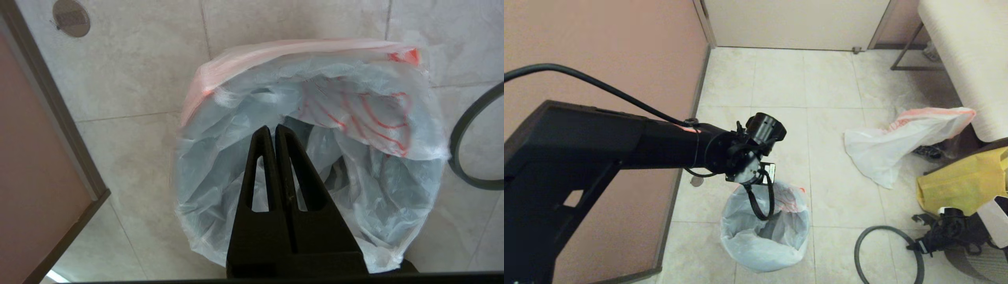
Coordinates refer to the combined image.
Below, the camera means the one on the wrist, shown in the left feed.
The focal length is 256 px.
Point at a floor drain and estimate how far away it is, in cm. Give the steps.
Pixel: (71, 17)
Opposite edges: (53, 18), (90, 18)
Span in pixels = 90 - 53 = 37 px
Actual span ~ 6.3 cm
Depth = focal length * actual span / span in pixels = 256 * 6.3 / 37 = 43.6 cm
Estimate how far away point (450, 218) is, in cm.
61.3
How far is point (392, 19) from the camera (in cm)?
41.4
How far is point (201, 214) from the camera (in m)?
0.27
